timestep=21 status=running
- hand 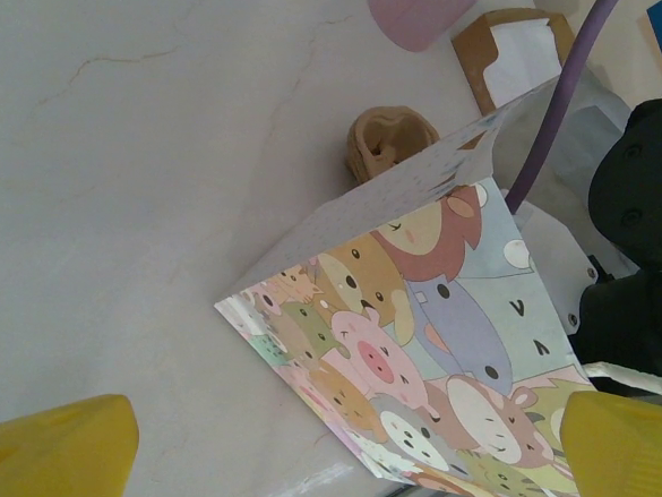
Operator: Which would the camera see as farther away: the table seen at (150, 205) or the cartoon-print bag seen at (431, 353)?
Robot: The table.
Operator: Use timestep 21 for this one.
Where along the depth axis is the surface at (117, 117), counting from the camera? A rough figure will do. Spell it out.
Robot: Three hundred fifty-five millimetres.
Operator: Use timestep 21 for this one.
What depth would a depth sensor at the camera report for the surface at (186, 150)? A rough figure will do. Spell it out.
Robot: Three hundred seventy-seven millimetres.
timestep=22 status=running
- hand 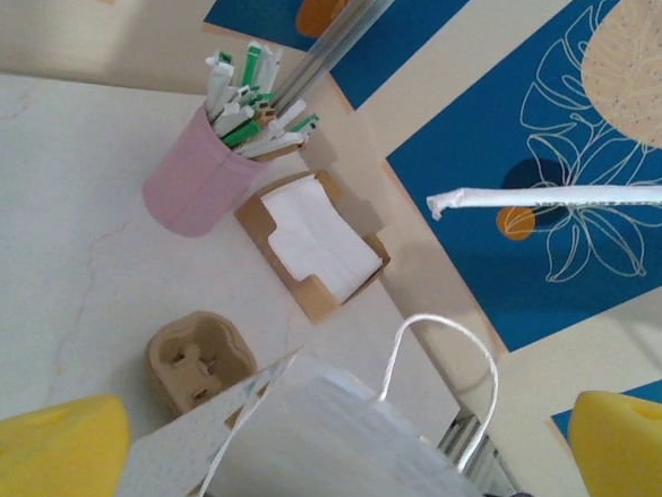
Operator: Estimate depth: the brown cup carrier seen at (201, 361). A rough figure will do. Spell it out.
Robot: Four hundred eighty-seven millimetres.
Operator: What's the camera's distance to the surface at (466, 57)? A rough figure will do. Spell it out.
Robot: Seven hundred twenty-eight millimetres.
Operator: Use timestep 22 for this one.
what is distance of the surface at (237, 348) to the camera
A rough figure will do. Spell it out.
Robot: Four hundred seventy-nine millimetres.
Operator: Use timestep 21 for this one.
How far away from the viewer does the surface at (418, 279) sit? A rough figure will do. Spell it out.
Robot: One hundred seventy-seven millimetres.
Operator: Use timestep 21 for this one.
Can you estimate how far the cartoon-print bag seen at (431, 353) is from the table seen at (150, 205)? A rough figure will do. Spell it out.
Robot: Two hundred fifty-five millimetres.
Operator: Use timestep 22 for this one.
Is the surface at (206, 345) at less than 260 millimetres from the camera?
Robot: No.
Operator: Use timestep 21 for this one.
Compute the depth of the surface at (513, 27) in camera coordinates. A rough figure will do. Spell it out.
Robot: Six hundred thirty-one millimetres.
